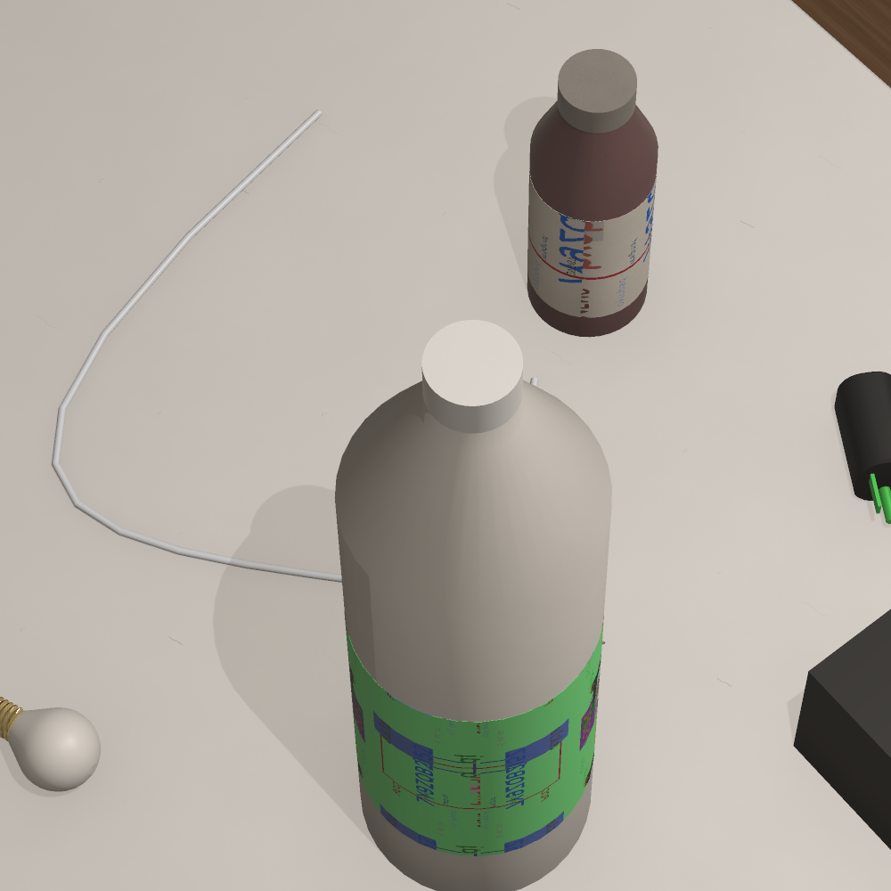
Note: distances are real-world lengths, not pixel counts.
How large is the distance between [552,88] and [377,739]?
379 mm

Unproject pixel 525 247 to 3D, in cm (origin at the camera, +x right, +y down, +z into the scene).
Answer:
(3.4, -8.3, 131.9)

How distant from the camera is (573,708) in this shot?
1.07 m

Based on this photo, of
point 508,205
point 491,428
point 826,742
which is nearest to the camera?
point 491,428

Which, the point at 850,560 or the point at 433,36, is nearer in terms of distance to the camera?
the point at 850,560

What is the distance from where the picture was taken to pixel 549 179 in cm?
121.4

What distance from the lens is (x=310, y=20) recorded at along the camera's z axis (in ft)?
4.53

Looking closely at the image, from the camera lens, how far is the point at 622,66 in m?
1.19

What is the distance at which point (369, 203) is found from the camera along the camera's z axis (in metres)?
1.33

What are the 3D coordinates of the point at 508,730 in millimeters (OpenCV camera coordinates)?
(21, 95, 1049)

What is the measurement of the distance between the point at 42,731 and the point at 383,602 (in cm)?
23.6

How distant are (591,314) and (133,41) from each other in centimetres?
25.1

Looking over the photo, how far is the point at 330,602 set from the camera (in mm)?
1237

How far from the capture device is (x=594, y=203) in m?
1.21

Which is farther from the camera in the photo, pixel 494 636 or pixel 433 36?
pixel 433 36

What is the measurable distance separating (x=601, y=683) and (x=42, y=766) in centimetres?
21.8

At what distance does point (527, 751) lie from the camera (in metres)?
1.07
